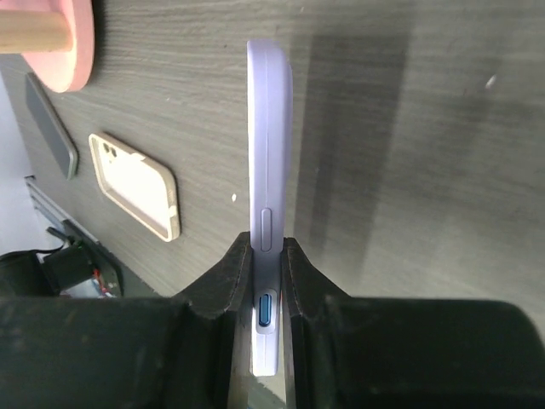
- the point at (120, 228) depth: 431 millimetres
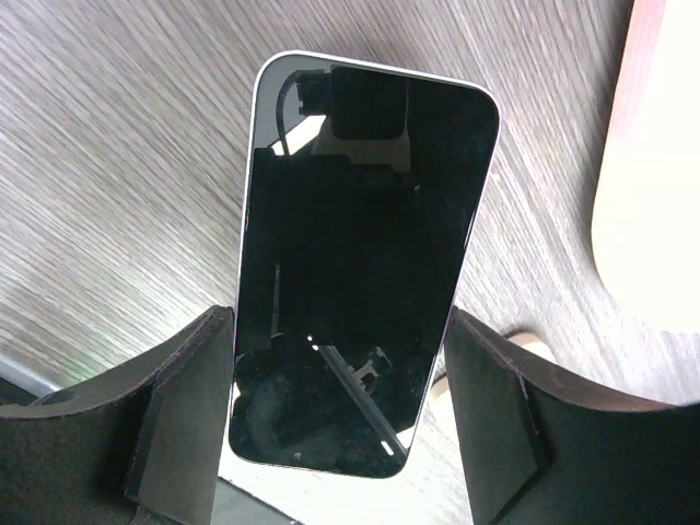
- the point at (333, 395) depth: 150 millimetres
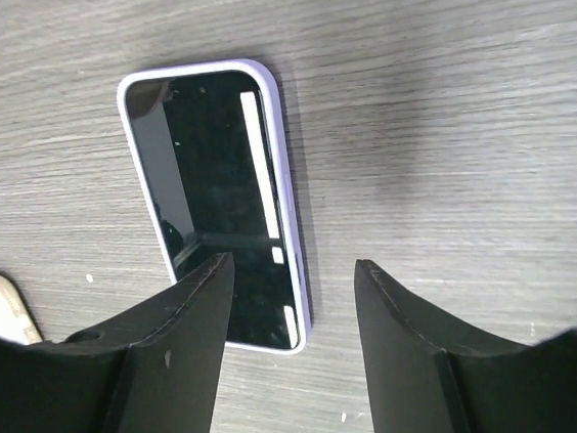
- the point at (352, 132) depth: 166 millimetres
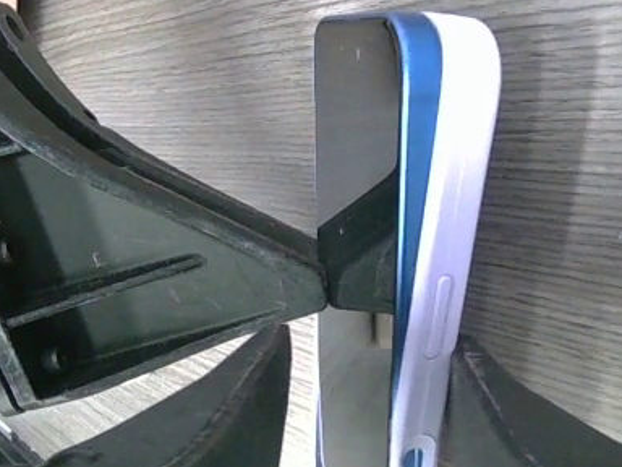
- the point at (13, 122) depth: 146 millimetres
